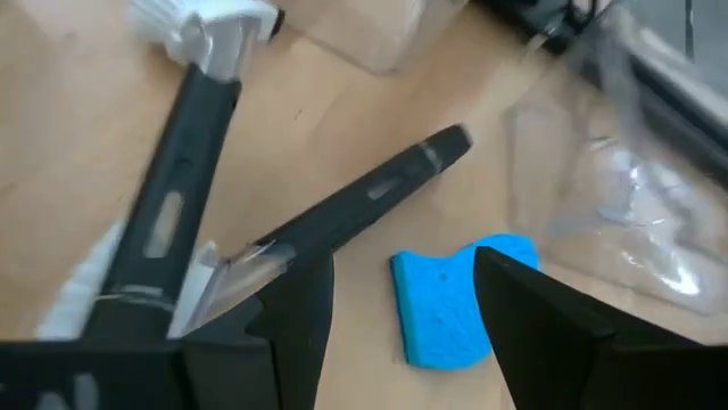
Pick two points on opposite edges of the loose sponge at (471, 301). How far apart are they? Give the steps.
Real size ≈ 6.9 cm
Opposite edges: (462, 248), (481, 360)
Apparent size = √((481 - 462)² + (360 - 248)²) = 114 px
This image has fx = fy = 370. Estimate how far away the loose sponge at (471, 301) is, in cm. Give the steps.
Depth = focal length × real size / apparent size = 370 × 6.9 / 114 = 22.4 cm
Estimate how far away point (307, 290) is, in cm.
7.8
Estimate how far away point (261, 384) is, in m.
0.055
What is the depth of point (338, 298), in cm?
21.8
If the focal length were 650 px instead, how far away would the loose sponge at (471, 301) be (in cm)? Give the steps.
Depth = focal length × real size / apparent size = 650 × 6.9 / 114 = 39.3 cm
